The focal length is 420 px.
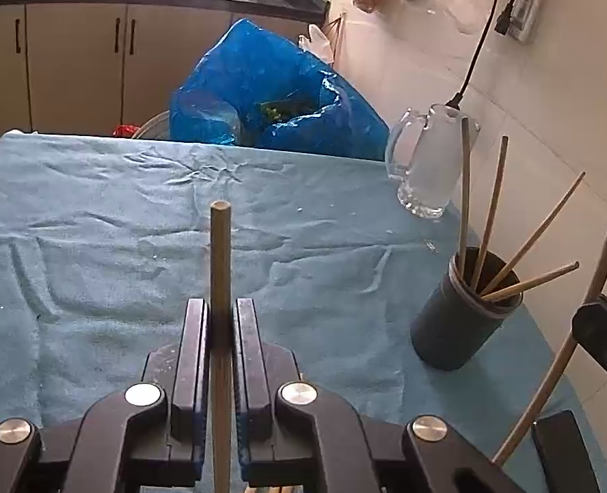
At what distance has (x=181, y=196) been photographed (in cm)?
48.7

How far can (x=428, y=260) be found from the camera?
0.530m

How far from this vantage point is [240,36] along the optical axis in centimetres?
74.3

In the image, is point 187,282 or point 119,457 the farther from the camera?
point 187,282

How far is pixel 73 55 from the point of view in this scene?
1.183 m

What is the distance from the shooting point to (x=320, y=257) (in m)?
0.477

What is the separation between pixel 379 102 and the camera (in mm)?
1073

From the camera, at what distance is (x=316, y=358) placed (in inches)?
14.66

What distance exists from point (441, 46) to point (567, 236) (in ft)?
1.617

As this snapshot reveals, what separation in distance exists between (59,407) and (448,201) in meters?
0.568

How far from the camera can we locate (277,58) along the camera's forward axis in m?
0.802

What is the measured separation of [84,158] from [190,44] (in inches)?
39.70

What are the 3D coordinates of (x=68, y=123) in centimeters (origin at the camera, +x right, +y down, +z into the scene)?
(-87.7, -45.8, 135.1)

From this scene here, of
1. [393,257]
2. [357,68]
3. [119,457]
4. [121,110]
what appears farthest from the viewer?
[121,110]

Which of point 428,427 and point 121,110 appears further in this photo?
point 121,110

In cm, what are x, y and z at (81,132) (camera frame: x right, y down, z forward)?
(-83.9, -42.8, 139.5)

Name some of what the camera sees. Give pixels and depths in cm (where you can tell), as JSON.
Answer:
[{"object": "dark cup", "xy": [465, 319], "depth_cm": 35.6}, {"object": "blue plastic bag", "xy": [272, 95], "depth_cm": 85.3}, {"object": "wooden chopstick", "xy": [220, 264]}, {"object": "blue cloth", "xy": [103, 264], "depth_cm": 37.4}, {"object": "glass mug", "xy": [426, 163]}]

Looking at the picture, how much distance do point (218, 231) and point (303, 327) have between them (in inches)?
11.83
